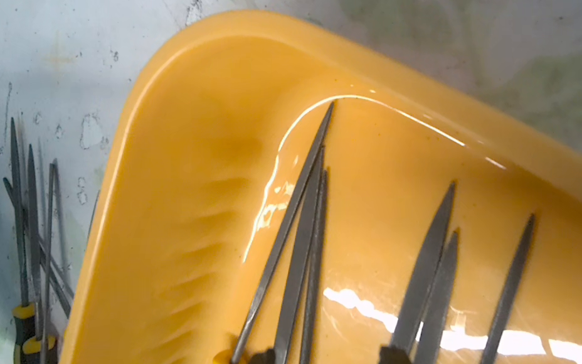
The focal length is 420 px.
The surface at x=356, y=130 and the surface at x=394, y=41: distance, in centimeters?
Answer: 3.2 cm
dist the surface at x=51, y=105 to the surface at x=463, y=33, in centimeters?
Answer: 24.3 cm
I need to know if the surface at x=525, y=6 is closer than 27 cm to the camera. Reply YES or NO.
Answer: YES
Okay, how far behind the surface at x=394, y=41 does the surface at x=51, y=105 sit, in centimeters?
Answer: 12.2 cm
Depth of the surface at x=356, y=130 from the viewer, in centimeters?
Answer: 15.2 cm
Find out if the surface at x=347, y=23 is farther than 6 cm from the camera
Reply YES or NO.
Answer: YES
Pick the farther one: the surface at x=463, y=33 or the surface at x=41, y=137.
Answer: the surface at x=41, y=137
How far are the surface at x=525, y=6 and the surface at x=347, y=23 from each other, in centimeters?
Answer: 5.9 cm
